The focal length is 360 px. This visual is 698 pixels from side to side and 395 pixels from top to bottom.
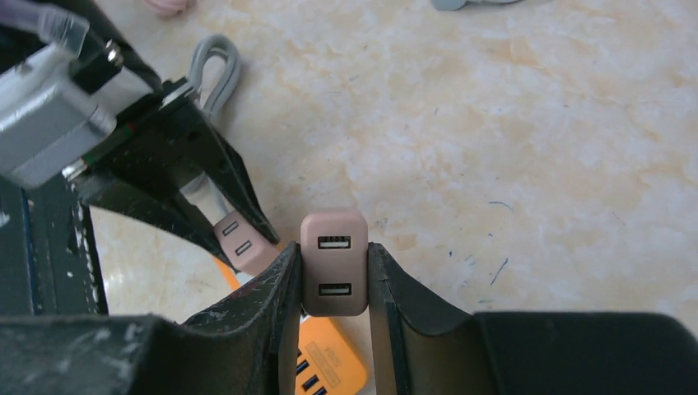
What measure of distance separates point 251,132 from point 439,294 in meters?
0.237

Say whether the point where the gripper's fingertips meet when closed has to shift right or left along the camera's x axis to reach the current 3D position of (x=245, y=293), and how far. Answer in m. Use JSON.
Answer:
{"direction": "left", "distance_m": 0.022}

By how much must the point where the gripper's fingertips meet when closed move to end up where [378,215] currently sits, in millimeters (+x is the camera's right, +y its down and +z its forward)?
(29, -7, 161)

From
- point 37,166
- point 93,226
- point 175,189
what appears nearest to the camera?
point 37,166

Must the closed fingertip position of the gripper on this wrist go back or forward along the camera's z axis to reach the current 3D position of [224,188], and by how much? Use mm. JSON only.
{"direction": "forward", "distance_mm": 78}

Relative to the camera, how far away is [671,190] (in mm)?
271

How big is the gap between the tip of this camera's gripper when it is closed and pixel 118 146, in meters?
0.130

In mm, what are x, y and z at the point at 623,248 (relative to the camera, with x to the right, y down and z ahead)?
(207, 37, 265)

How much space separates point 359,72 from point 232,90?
0.139m

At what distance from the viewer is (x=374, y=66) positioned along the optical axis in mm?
359

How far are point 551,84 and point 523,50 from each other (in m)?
0.043

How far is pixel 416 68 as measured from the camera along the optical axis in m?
0.348

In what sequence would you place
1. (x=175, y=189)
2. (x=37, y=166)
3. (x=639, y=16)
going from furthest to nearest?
(x=639, y=16) > (x=175, y=189) > (x=37, y=166)

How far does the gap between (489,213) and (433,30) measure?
0.196 meters

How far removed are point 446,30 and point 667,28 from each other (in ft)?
0.623

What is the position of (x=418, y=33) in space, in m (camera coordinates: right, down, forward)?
(0.070, -0.170, 0.361)

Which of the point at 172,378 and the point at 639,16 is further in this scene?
the point at 639,16

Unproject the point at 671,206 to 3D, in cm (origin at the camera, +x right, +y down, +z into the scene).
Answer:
(24.5, 0.5, 26.8)

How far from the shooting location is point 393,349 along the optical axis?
0.075m

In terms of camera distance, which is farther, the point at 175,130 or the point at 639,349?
the point at 175,130

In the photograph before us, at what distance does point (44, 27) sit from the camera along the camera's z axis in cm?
17.6

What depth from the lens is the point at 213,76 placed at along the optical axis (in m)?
0.397

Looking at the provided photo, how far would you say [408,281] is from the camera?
0.099 m

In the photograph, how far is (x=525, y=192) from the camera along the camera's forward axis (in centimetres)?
29.2

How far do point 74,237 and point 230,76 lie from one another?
0.231 meters

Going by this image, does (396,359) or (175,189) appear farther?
(175,189)

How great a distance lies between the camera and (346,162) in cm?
33.2
